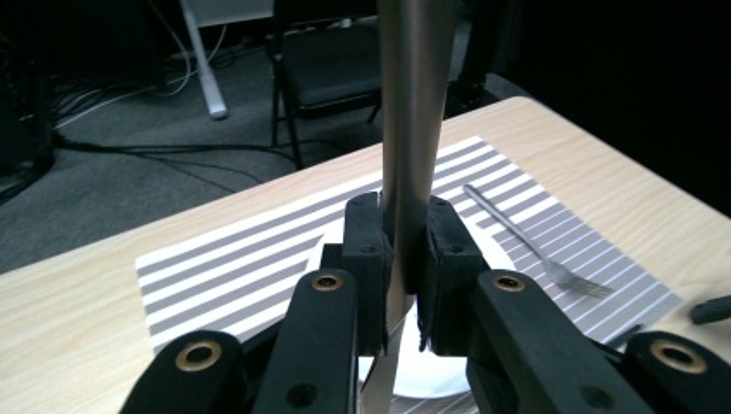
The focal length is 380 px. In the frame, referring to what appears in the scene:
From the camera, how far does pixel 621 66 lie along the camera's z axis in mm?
925

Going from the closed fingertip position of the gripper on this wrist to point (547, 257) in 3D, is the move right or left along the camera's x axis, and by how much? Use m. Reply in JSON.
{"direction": "right", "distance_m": 0.178}

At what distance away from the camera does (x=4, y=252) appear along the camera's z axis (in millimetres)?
1150

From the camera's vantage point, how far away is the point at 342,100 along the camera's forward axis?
1026mm

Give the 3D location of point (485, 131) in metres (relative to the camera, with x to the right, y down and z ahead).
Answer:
(0.172, -0.108, 0.538)

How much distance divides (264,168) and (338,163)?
40.00 inches

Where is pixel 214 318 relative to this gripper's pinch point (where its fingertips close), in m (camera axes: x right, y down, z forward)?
(-0.146, 0.093, 0.223)

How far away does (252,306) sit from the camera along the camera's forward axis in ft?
1.133

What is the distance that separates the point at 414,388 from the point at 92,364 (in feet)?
0.867

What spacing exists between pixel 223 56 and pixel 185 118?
1.927ft

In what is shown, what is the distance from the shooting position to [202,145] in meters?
1.518

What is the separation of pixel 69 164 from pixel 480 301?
1.793 m

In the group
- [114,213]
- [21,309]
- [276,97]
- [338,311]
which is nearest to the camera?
[338,311]

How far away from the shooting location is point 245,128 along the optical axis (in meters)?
1.603

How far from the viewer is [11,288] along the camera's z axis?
35.3cm

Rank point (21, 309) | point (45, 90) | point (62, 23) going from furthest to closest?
point (45, 90), point (62, 23), point (21, 309)

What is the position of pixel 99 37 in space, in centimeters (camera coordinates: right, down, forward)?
(-104.7, -66.9, 145.9)

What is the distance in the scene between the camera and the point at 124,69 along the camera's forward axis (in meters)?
1.548

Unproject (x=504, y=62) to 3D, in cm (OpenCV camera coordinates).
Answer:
(56.1, -58.3, 150.6)

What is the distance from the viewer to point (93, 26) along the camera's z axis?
4.696ft

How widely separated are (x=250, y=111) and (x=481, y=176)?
144.4 cm

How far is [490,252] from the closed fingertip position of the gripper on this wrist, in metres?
0.286

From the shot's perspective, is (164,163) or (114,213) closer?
(114,213)

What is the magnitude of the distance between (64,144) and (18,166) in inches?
6.99

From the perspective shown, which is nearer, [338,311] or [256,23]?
[338,311]

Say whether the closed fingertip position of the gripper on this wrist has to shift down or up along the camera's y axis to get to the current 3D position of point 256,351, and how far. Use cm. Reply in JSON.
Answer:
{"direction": "down", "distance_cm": 1.9}
